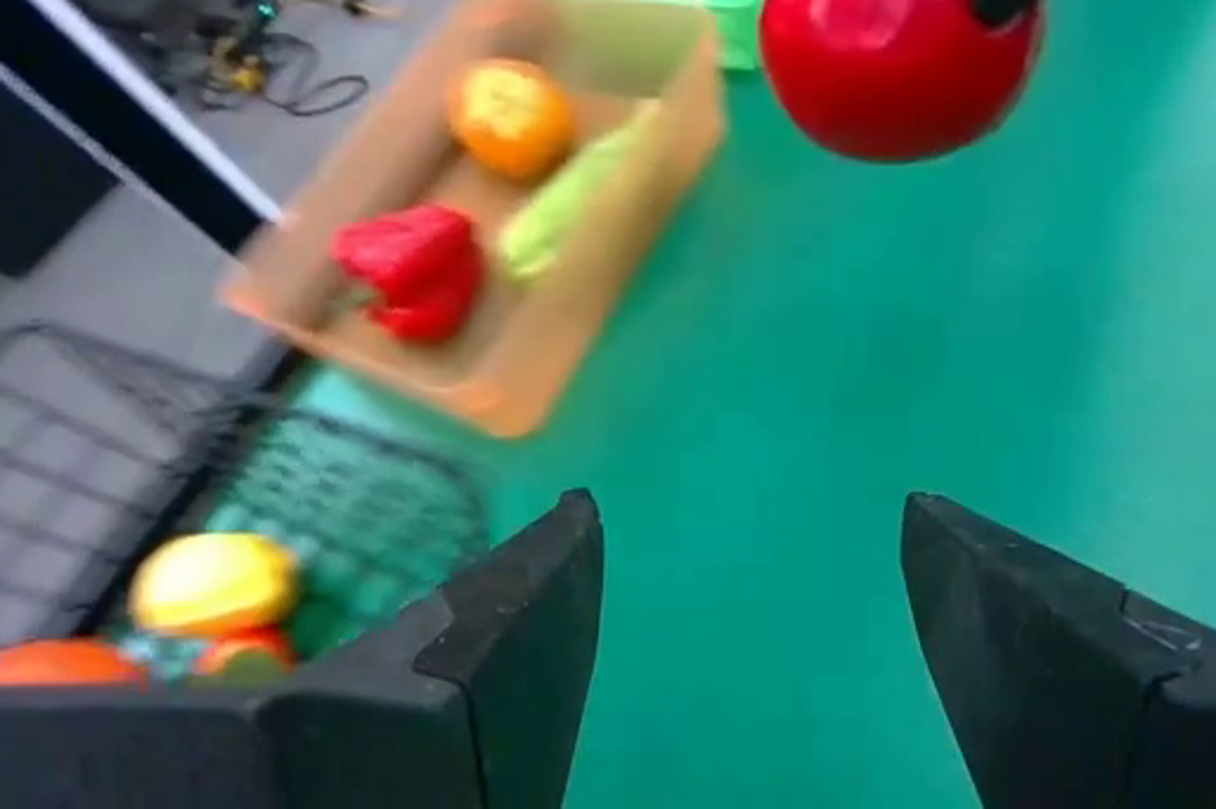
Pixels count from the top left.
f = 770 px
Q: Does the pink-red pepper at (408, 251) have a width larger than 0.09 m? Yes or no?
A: no
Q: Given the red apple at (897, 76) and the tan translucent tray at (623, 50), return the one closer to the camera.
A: the red apple
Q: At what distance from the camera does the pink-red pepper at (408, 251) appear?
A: 38.8 cm
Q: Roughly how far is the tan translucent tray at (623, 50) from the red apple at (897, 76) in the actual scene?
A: 32.9 cm
